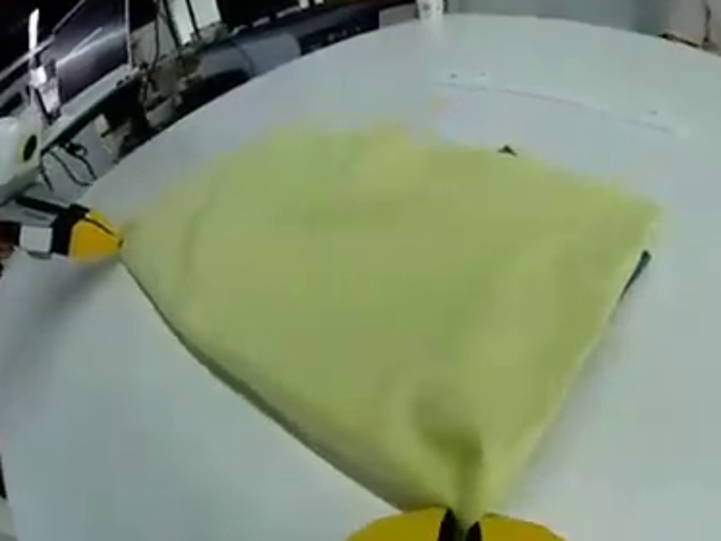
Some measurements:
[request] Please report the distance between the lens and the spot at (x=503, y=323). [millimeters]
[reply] Around 145 millimeters
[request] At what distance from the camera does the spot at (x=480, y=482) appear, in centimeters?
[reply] Around 10.5 centimeters
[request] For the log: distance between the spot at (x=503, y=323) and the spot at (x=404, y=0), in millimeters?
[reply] Around 2625 millimeters
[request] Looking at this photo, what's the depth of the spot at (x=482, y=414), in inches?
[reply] Around 4.7 inches
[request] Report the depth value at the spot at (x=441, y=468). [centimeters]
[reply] Around 11.3 centimeters
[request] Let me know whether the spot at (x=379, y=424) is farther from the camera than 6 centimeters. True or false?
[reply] True
